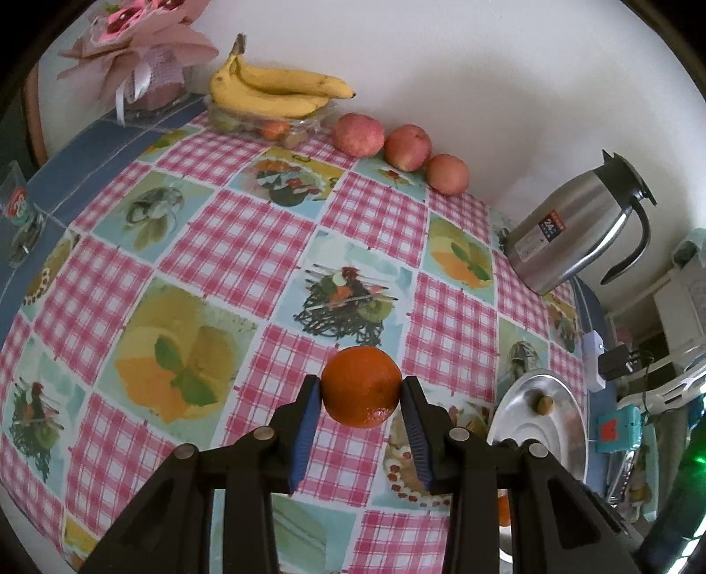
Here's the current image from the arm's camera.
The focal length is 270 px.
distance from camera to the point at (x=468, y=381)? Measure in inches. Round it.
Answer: 10 in
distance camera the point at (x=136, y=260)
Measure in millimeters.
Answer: 194 mm
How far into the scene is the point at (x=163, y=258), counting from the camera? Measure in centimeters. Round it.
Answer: 21 cm
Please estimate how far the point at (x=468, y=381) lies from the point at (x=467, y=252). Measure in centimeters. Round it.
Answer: 18 cm
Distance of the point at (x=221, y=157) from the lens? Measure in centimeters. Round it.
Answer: 28 cm
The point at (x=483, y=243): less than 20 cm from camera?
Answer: no
